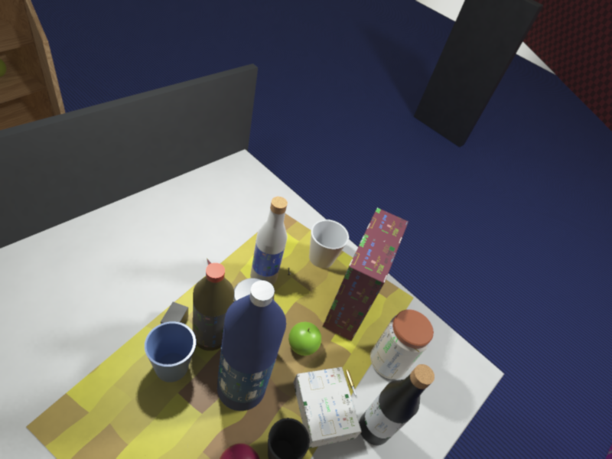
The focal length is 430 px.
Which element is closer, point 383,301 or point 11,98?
point 383,301

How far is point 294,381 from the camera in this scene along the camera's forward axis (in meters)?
0.800

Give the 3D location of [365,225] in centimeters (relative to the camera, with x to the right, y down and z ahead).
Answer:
(32.0, -2.3, 234.4)

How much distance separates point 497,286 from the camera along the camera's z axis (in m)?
2.234

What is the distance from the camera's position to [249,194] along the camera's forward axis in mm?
1123

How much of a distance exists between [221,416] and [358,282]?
330 mm

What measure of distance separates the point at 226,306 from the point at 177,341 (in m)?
0.132

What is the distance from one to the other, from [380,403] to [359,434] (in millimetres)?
98

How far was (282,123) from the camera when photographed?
282.8cm

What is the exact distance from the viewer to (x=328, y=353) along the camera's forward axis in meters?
0.865

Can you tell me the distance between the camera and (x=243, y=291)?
0.882 metres

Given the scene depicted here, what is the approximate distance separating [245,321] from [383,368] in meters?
0.370

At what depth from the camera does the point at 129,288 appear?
2.873 ft

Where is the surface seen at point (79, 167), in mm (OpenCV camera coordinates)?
(-463, -128, 889)

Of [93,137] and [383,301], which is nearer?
[93,137]

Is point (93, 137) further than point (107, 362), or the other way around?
point (93, 137)

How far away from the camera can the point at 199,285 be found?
718mm

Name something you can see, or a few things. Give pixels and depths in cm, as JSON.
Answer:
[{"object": "cup", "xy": [327, 238], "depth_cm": 102.2}, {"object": "bottle", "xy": [270, 243], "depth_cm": 83.7}]
